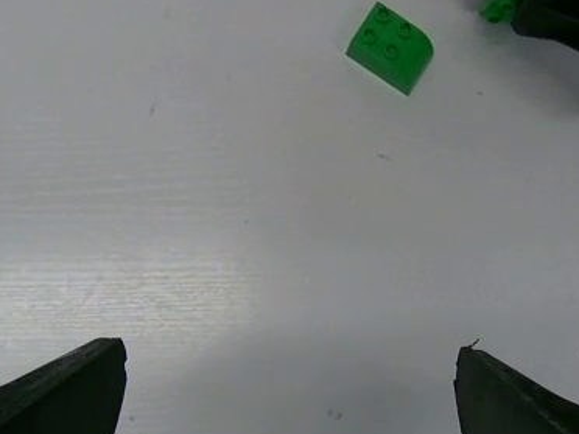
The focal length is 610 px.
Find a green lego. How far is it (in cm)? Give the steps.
Pixel: (393, 49)
Edges: (360, 27), (423, 69)
Apparent size = √((423 - 360)² + (69 - 27)²) = 76 px
True size ≈ 4.6 cm
Depth = focal length × true size / apparent size = 610 × 4.6 / 76 = 36.9 cm
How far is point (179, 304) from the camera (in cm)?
35.8
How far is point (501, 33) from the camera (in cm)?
39.6
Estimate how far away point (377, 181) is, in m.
0.38
